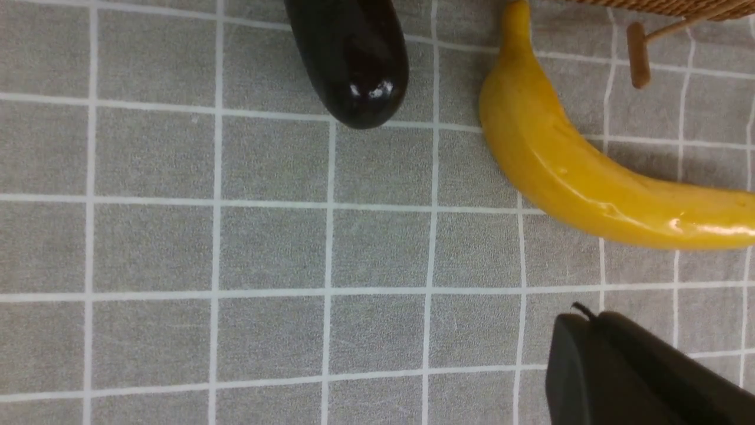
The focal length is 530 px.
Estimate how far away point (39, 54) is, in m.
0.214
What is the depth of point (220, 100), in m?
0.233
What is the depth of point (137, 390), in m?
0.221
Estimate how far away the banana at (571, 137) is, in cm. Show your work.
True size ≈ 14.1 cm
Opposite edges: (491, 70), (704, 249)
Size in pixels = √((704 - 491)² + (249 - 70)²) = 278 px
Distance from the camera = focal length · true size / size in pixels = 530 · 14.1 / 278 = 26.9 cm
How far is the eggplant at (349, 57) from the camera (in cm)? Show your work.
True size ≈ 4.1 cm
Opposite edges: (307, 71), (404, 40)
Size in pixels = √((404 - 307)² + (71 - 40)²) = 102 px
Distance from the camera = focal length · true size / size in pixels = 530 · 4.1 / 102 = 21.3 cm
